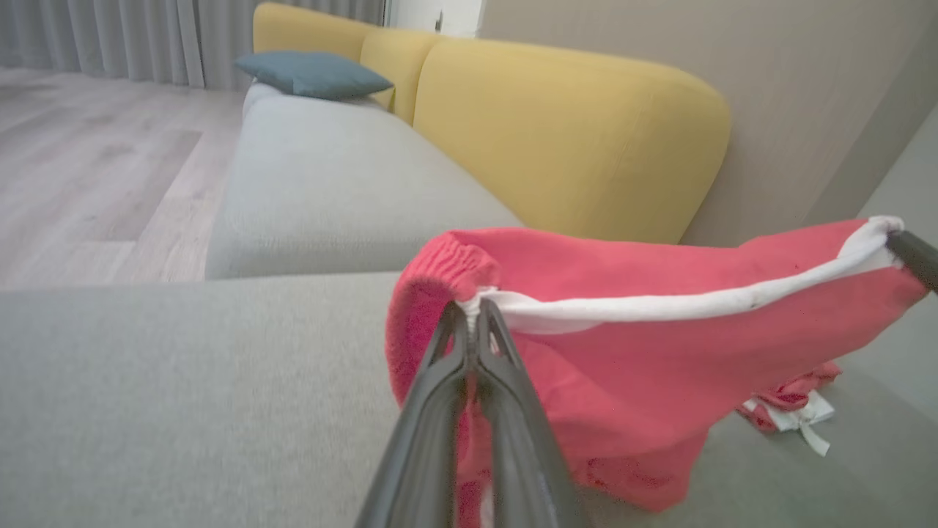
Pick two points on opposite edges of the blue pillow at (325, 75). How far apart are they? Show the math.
True span ~ 57.2 cm
Edges: (244, 71), (386, 79)
Span in pixels = sqrt((386 - 244)**2 + (79 - 71)**2) = 142 px
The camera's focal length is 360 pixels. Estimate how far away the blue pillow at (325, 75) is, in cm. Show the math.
Depth = focal length * true span / span in pixels = 360 * 57.2 / 142 = 145.0 cm
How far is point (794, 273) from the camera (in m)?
0.150
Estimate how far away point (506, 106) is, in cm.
88.4
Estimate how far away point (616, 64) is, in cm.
66.5
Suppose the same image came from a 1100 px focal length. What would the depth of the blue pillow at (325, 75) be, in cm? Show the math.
Depth = focal length * true span / span in pixels = 1100 * 57.2 / 142 = 443.1 cm
